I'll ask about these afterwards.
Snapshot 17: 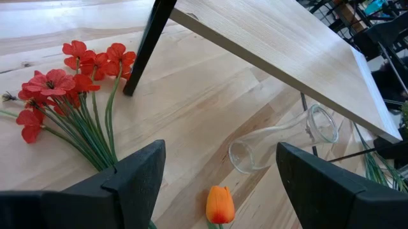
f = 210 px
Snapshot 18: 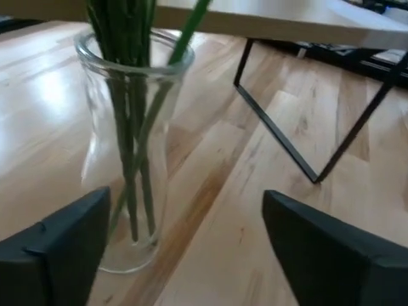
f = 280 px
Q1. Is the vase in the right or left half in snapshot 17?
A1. Right.

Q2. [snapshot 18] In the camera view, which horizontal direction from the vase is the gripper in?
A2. Right.

